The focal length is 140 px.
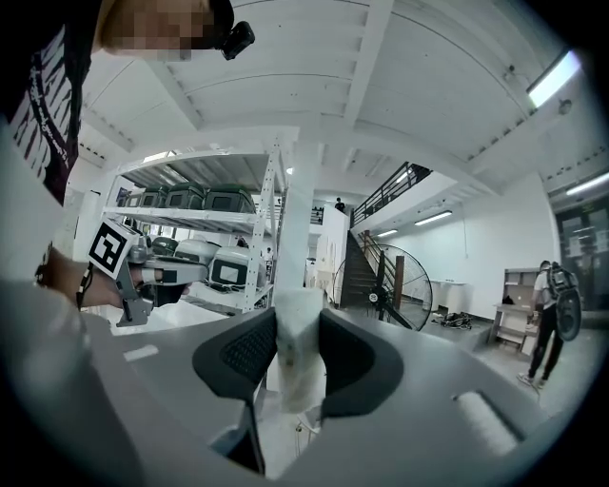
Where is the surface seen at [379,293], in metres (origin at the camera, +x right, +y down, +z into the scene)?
(0.541, 0.384, 0.929)

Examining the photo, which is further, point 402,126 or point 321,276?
point 321,276

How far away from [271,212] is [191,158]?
704 millimetres

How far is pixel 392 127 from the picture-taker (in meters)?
1.270

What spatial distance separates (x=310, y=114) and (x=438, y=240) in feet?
12.459

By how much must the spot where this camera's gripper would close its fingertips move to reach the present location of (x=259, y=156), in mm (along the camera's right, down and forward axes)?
(-263, -562, 673)

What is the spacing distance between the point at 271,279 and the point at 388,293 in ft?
3.054

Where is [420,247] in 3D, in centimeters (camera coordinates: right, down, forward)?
(319.2, 20.9, 331.5)

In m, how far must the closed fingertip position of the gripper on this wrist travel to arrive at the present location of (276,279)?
1.022

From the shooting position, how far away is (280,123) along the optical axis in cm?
129.2

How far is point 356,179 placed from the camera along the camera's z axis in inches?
260.13

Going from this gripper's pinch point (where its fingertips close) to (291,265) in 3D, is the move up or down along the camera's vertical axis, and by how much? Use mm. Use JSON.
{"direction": "down", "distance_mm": 143}

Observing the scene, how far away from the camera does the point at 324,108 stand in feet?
4.058

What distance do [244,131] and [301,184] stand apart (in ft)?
3.447

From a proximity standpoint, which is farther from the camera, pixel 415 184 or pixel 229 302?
pixel 415 184

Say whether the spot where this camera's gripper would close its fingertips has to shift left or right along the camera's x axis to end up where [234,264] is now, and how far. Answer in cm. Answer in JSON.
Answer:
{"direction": "left", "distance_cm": 38.9}

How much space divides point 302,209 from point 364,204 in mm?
5069

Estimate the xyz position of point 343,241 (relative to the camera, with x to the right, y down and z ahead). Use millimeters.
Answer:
(834, 20, 2995)

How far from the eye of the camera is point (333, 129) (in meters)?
1.311

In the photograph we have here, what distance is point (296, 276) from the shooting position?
107.3 cm

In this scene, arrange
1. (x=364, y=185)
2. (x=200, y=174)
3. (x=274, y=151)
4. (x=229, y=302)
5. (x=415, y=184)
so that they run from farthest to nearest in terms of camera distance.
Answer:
(x=364, y=185), (x=415, y=184), (x=200, y=174), (x=274, y=151), (x=229, y=302)

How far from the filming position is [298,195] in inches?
45.67

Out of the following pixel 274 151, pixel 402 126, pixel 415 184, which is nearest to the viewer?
pixel 274 151

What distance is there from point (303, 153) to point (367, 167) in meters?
6.250

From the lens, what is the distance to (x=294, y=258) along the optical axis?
1091 millimetres

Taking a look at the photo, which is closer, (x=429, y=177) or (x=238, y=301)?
(x=238, y=301)

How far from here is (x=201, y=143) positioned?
1.481 metres
